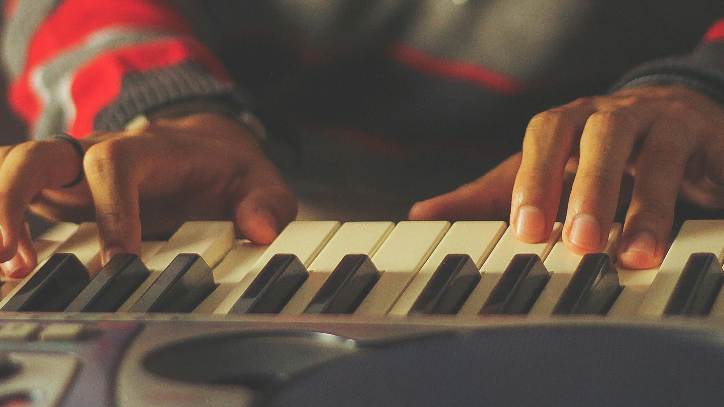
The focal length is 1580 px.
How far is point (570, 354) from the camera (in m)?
0.496
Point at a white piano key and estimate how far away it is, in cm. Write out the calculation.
Pixel: (283, 245)
Endpoints: (201, 306), (339, 222)
Size in pixels = sqrt((339 - 201)^2 + (306 - 222)^2) = 162 px
Actual size: about 6.4 cm
Depth = focal length * actual size / size in pixels = 1580 * 6.4 / 162 = 62.4 cm
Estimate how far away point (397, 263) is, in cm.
59.5
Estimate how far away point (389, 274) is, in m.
0.589
